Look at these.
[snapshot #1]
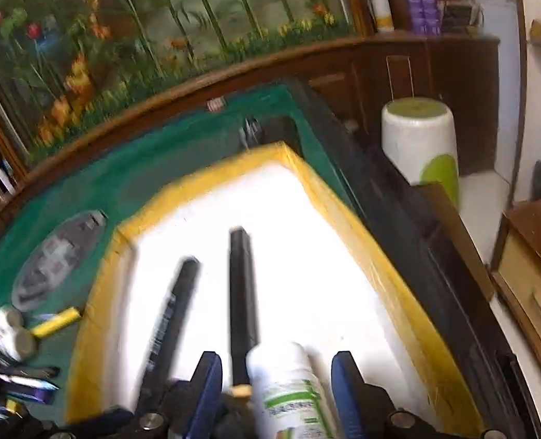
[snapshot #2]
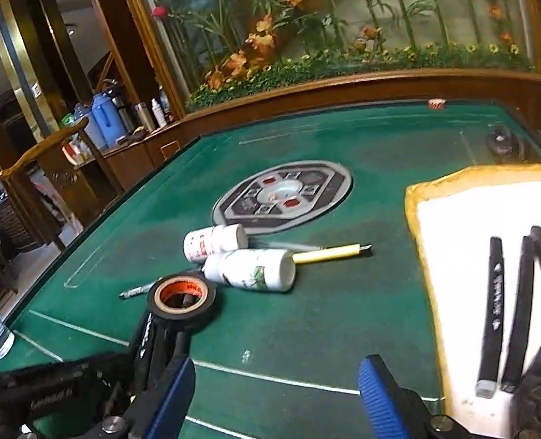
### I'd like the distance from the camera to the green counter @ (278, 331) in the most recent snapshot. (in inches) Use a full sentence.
The green counter @ (278, 331) in the most recent snapshot is at a depth of 9.1 inches.

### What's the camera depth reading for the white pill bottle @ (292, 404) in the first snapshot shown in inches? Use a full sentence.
The range from the camera to the white pill bottle @ (292, 404) in the first snapshot shown is 4.5 inches.

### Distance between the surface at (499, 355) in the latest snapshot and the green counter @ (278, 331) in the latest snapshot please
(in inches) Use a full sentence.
The surface at (499, 355) in the latest snapshot and the green counter @ (278, 331) in the latest snapshot sit about 6.3 inches from each other.

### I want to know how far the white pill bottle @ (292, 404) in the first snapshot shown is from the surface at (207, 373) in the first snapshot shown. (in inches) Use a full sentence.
The surface at (207, 373) in the first snapshot shown lies at a distance from the white pill bottle @ (292, 404) in the first snapshot shown of about 1.8 inches.

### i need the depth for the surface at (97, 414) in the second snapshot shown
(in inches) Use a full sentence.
The z-distance from the camera to the surface at (97, 414) in the second snapshot shown is 7.5 inches.

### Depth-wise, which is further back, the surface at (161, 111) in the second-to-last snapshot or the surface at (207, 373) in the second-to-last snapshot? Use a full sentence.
Out of the surface at (161, 111) in the second-to-last snapshot and the surface at (207, 373) in the second-to-last snapshot, the one further from the camera is the surface at (161, 111) in the second-to-last snapshot.

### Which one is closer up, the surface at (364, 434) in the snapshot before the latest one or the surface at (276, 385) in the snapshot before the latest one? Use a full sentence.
When the surface at (364, 434) in the snapshot before the latest one and the surface at (276, 385) in the snapshot before the latest one are compared by distance to the camera, the closer is the surface at (364, 434) in the snapshot before the latest one.

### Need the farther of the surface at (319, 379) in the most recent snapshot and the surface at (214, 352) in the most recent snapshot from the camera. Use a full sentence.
From the camera's viewpoint, the farther of the surface at (319, 379) in the most recent snapshot and the surface at (214, 352) in the most recent snapshot is the surface at (214, 352) in the most recent snapshot.

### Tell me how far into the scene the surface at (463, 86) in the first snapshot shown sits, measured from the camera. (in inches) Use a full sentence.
The range from the camera to the surface at (463, 86) in the first snapshot shown is 44.5 inches.

